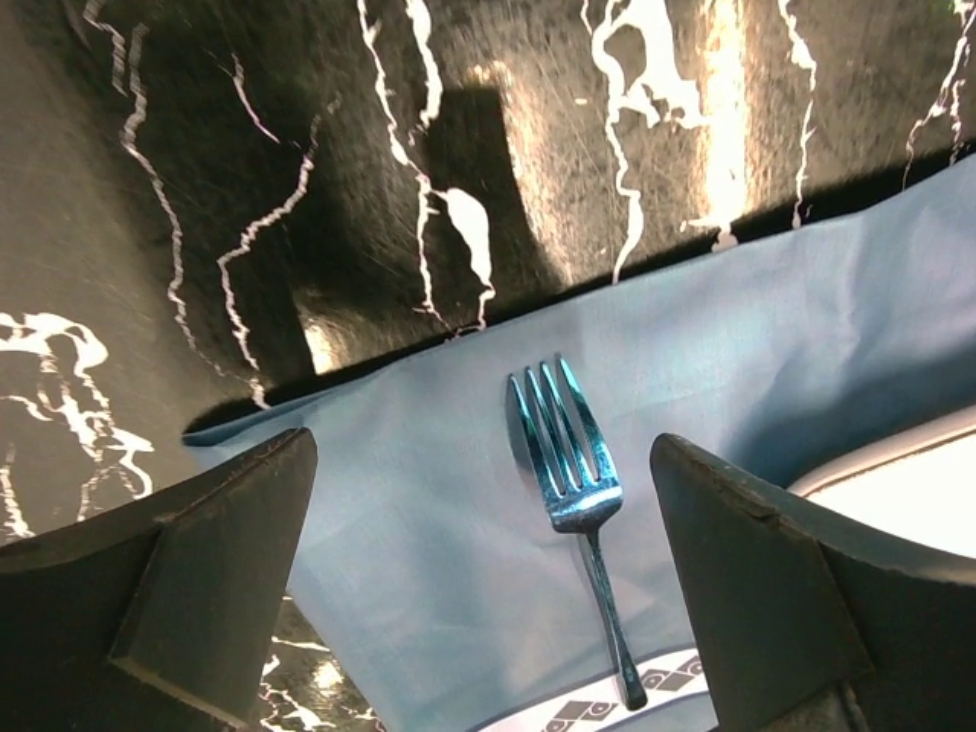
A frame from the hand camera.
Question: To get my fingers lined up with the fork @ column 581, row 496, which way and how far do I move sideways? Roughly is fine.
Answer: Roughly 0.03 m to the right for the fork @ column 581, row 496.

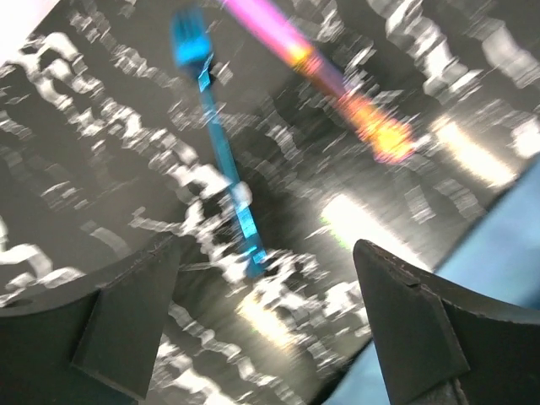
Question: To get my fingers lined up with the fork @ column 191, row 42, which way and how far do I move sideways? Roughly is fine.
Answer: Roughly 0.06 m to the left for the fork @ column 191, row 42.

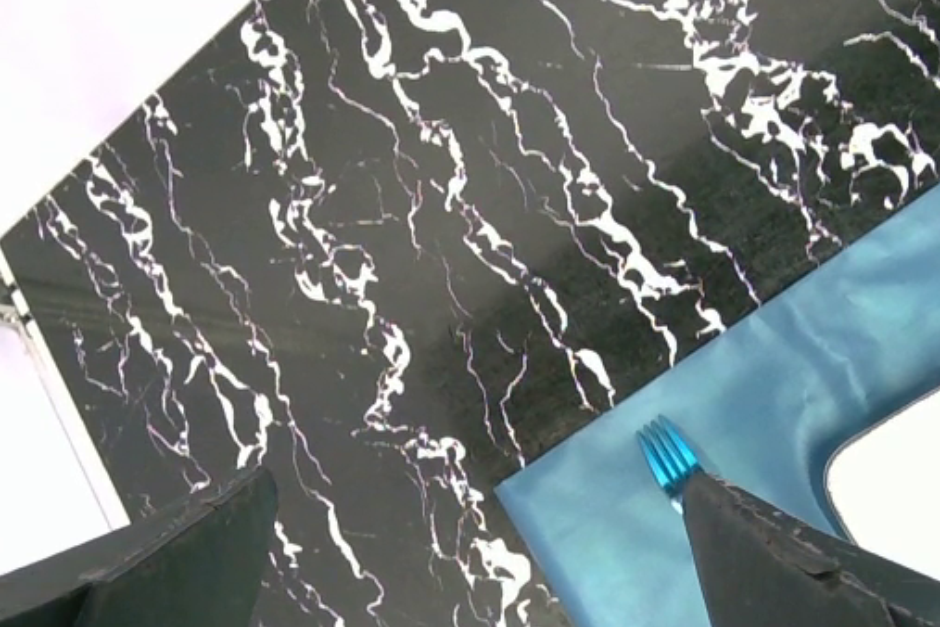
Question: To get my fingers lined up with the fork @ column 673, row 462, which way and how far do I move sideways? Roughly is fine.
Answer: Roughly 0.10 m to the right for the fork @ column 673, row 462.

